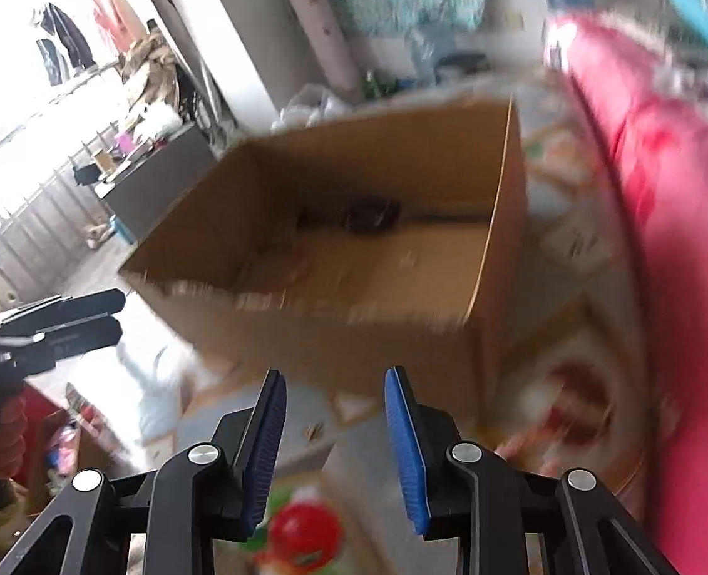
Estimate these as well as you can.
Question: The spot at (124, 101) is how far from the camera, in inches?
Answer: Depth: 70.4in.

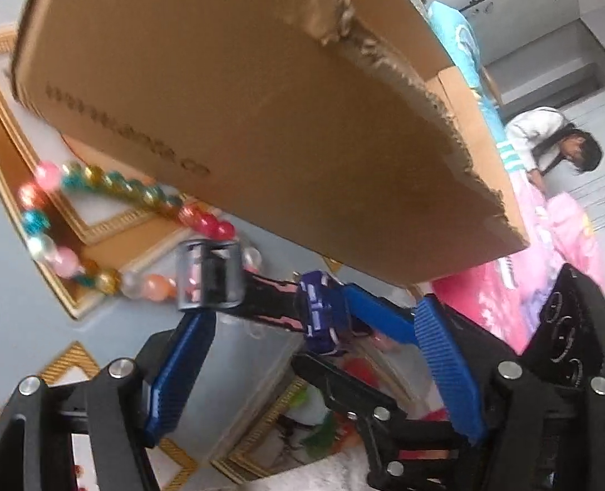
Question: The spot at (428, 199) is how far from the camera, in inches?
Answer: Depth: 6.1in.

